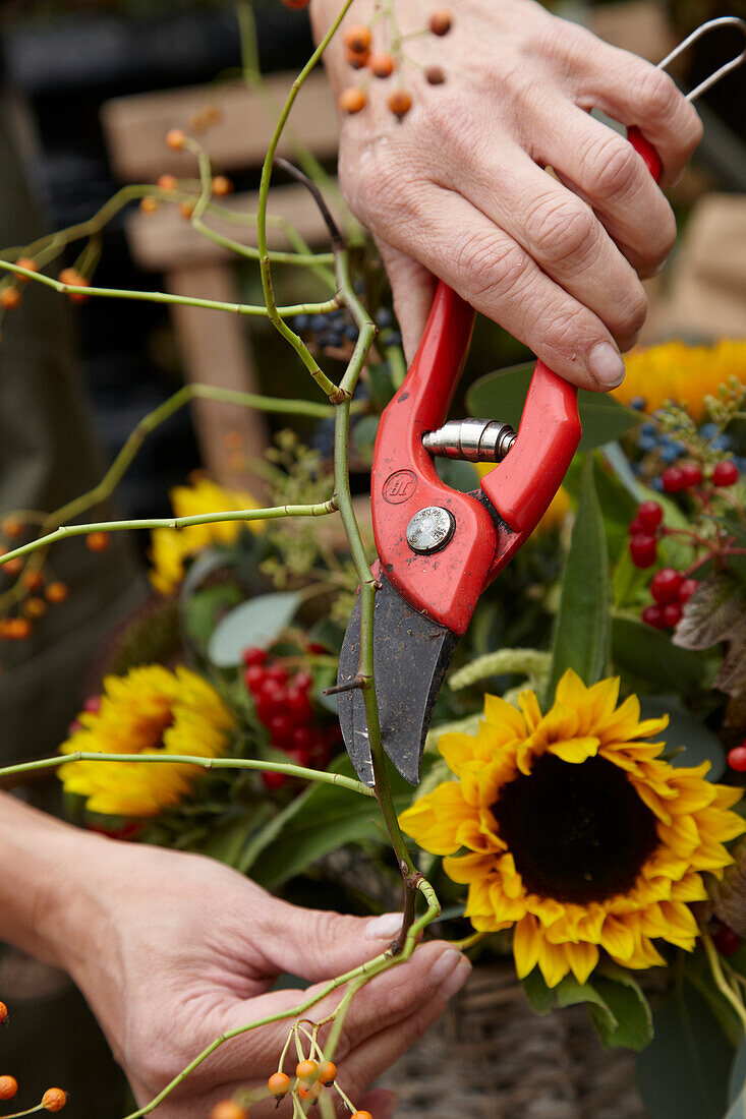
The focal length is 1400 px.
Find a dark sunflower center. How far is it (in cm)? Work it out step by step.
Location: (576, 829)
Endpoints: (501, 790), (642, 864)
Size in the image = √((642 − 501)² + (864 − 790)²) = 159 px
True size ≈ 5.4 cm
Distance = focal length × true size / size in the image = 1400 × 5.4 / 159 = 47.5 cm
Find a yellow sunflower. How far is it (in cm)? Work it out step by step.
Location: (576, 829)
Endpoints: (442, 752), (703, 896)
Size in the image = √((703 − 442)² + (896 − 752)²) = 298 px
True size ≈ 9.9 cm
Distance = focal length × true size / size in the image = 1400 × 9.9 / 298 = 46.5 cm
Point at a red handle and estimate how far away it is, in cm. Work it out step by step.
Location: (505, 482)
Endpoints: (420, 607), (631, 129)
Size in the image = √((631 − 420)² + (607 − 129)²) = 522 px
True size ≈ 16.9 cm
Distance = focal length × true size / size in the image = 1400 × 16.9 / 522 = 45.3 cm
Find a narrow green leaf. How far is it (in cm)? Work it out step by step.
Location: (583, 594)
Endpoints: (550, 700), (590, 456)
Size in the image = √((590 − 550)² + (700 − 456)²) = 247 px
True size ≈ 8.7 cm
Distance = focal length × true size / size in the image = 1400 × 8.7 / 247 = 49.3 cm
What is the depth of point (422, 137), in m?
0.475
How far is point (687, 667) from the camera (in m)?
0.508
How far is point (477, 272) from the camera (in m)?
0.461
